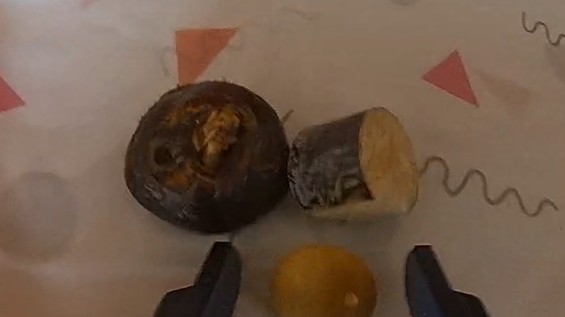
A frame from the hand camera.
- In the camera's image, would moving the pale round fruit at pixel (322, 287) straight to the left head it toward the dark round fruit at pixel (208, 153)?
A. no
B. yes
- B
- If you numbered the dark round fruit at pixel (208, 153) and the pale round fruit at pixel (322, 287) from left to right, which would get number 1: the pale round fruit at pixel (322, 287) or the dark round fruit at pixel (208, 153)?
A. the pale round fruit
B. the dark round fruit
- B
